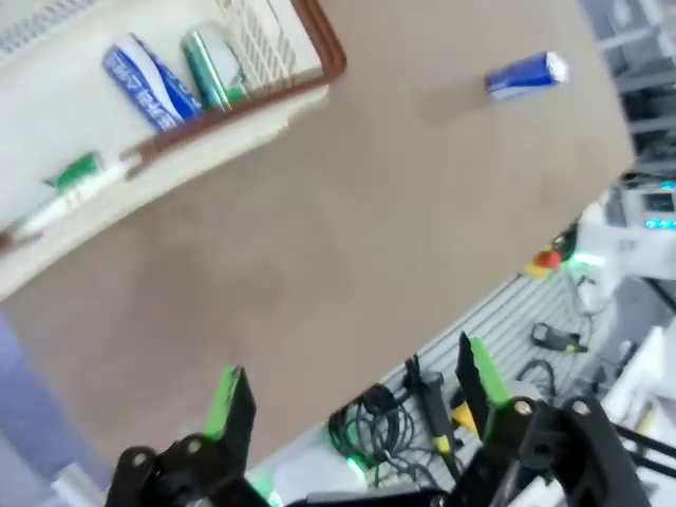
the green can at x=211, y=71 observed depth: 13.4 inches
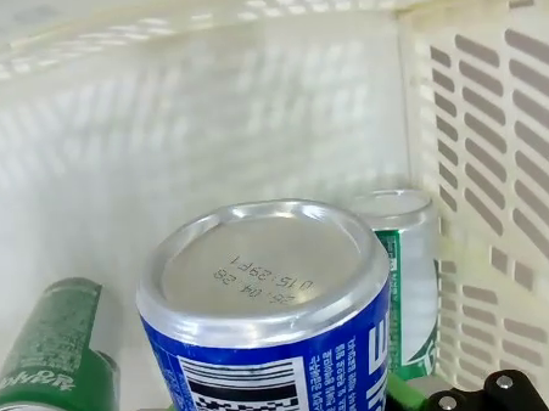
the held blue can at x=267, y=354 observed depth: 3.0 inches
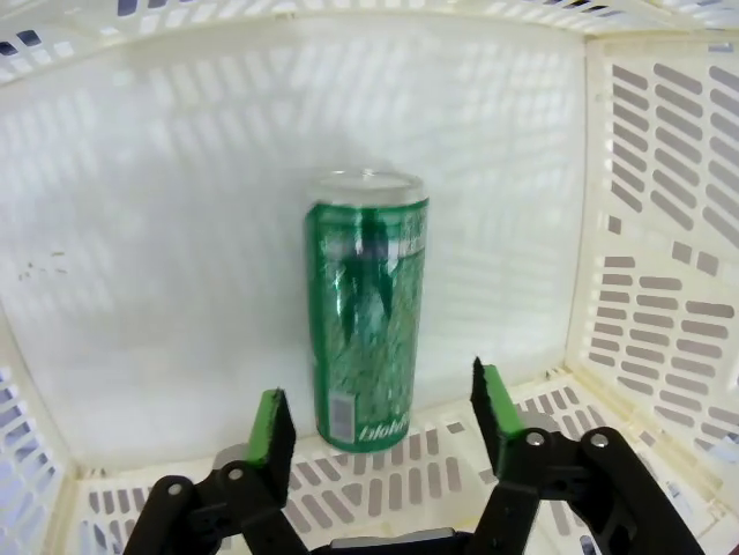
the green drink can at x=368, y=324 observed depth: 7.3 inches
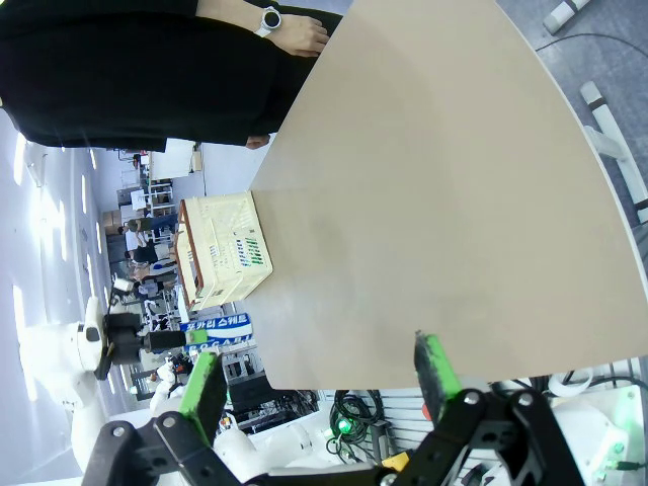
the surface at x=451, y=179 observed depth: 16.7 inches
